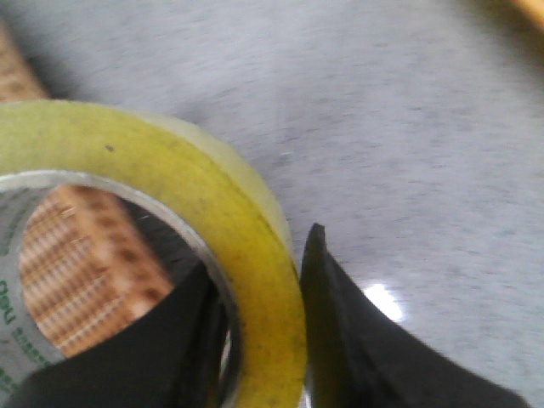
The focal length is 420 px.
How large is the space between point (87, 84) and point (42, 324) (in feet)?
0.53

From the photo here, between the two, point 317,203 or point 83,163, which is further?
point 317,203

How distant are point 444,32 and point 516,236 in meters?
0.15

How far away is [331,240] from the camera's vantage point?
27.3 centimetres

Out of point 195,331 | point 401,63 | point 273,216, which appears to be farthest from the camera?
point 401,63

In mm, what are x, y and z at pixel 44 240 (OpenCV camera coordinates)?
(-137, 34, 252)

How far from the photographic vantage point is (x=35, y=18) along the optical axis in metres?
0.31

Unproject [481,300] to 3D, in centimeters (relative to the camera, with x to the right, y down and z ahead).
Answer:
(13.1, 7.2, 26.3)

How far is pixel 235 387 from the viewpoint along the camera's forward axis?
0.306ft

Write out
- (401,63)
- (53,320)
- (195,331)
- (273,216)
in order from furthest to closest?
1. (401,63)
2. (53,320)
3. (273,216)
4. (195,331)

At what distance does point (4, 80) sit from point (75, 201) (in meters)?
0.08

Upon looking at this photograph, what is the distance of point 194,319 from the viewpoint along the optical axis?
7.7 cm

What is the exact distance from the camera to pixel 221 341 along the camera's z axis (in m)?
0.10

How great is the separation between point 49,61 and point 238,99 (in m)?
0.14

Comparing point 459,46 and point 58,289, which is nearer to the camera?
point 58,289

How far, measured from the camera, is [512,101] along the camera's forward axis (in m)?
0.28

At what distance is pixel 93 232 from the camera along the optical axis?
214 mm

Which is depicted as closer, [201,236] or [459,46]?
[201,236]

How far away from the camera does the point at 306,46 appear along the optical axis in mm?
298

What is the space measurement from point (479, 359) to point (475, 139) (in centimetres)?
13.9

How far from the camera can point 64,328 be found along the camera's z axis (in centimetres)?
24.6

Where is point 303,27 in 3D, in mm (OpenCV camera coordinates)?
(22, -113, 300)

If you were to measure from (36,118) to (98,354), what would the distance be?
0.05 metres
